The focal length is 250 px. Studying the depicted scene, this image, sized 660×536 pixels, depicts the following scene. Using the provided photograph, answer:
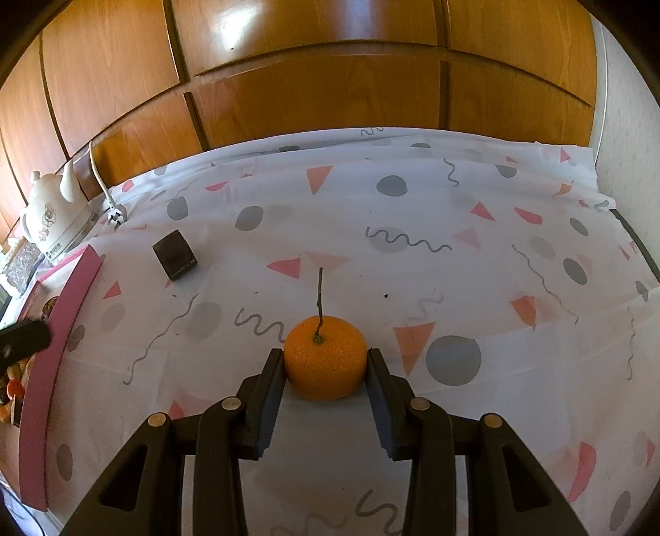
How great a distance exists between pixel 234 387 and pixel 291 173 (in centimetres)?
19.4

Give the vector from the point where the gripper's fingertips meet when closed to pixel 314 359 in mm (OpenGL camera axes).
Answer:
(-5, 8, 31)

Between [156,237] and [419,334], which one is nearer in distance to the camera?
[419,334]

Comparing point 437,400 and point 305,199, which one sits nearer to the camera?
point 437,400

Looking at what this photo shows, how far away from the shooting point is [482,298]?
0.458ft

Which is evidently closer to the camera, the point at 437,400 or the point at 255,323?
the point at 437,400

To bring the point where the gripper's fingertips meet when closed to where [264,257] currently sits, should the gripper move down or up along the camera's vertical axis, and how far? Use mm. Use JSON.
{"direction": "up", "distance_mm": 60}

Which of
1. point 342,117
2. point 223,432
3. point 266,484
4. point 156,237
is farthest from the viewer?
point 342,117

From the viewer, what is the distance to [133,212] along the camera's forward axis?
11.90 inches

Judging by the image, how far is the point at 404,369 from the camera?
0.12 m

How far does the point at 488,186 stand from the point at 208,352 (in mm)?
289

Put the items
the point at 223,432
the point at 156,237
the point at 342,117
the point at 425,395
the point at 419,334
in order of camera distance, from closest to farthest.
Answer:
the point at 223,432 → the point at 425,395 → the point at 419,334 → the point at 156,237 → the point at 342,117

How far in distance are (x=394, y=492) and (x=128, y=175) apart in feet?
1.94

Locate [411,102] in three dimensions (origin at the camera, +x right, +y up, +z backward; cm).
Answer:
(12.7, 27.2, -28.2)

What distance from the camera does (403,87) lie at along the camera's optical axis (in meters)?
0.27

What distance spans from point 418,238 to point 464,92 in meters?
0.30

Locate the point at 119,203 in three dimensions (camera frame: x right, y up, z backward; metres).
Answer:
(-0.391, 0.161, -0.346)

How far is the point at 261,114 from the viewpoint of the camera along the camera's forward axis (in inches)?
12.12

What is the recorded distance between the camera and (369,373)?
102 mm

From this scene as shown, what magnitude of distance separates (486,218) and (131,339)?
1.020ft

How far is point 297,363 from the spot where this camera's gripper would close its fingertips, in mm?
31

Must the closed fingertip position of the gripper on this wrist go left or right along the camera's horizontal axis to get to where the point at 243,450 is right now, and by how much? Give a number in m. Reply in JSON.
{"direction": "left", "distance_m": 0.025}

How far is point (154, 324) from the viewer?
155 millimetres

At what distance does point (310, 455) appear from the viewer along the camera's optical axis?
0.10 metres

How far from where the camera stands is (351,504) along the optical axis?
78 mm

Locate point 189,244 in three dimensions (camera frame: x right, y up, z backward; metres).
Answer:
(-0.127, 0.040, -0.213)

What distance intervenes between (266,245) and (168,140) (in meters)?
0.34
